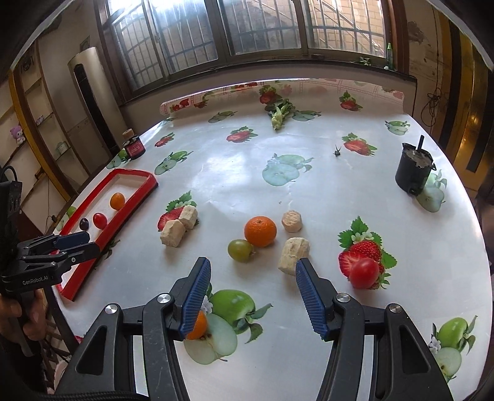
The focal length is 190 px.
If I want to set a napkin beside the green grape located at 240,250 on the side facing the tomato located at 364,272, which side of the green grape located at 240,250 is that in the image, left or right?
right
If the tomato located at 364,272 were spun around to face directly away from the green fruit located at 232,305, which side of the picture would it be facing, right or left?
right
